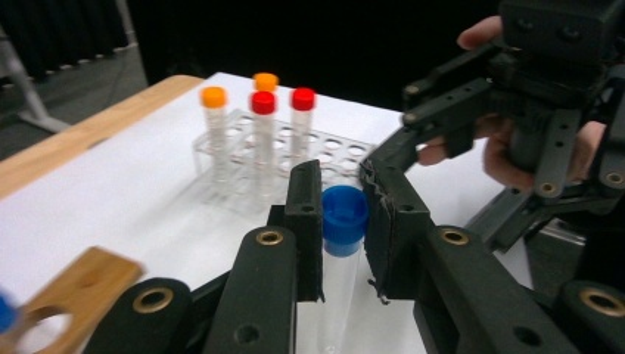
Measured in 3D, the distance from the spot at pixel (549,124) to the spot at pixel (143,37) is 1.490 meters.
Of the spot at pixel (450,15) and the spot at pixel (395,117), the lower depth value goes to the spot at pixel (395,117).
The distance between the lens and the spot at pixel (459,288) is 0.054 meters.
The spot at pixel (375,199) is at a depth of 0.085 meters.
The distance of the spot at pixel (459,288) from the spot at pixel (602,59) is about 0.157 meters.
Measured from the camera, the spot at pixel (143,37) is 1.290 meters away.
